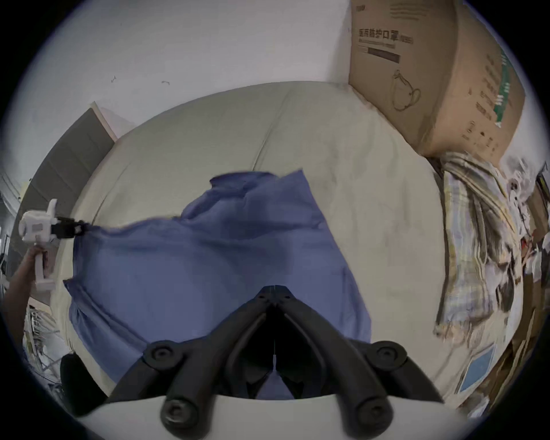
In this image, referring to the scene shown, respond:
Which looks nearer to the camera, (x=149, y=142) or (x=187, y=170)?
(x=187, y=170)

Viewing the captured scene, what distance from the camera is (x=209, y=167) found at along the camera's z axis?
0.967 feet

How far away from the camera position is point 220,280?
19.0 centimetres

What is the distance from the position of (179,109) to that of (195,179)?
2.059ft

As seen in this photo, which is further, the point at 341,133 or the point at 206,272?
the point at 341,133

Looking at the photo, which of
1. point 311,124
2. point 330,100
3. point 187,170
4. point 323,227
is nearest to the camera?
point 323,227

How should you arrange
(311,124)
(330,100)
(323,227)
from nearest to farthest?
(323,227)
(311,124)
(330,100)

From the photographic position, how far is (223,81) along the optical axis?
1.890 feet

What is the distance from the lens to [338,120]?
1.135 ft

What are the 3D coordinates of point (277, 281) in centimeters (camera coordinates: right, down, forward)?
(0.3, 7.4, 18.8)

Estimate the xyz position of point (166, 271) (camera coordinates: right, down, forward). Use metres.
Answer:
(-0.164, 0.078, 0.202)

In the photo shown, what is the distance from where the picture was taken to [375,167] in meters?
0.26

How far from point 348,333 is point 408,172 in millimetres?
305

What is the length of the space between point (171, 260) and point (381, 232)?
307 mm

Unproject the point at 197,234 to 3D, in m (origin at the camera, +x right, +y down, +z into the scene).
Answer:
(-0.116, 0.021, 0.224)

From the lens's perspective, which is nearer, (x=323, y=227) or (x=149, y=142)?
(x=323, y=227)

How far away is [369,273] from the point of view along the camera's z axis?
0.563 ft

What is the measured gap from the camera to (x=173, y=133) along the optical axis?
423 mm

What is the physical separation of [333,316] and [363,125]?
42.7cm

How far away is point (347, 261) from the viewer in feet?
0.60

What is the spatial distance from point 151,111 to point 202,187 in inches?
35.80

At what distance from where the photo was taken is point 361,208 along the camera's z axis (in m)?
0.22

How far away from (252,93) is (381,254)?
2.245ft
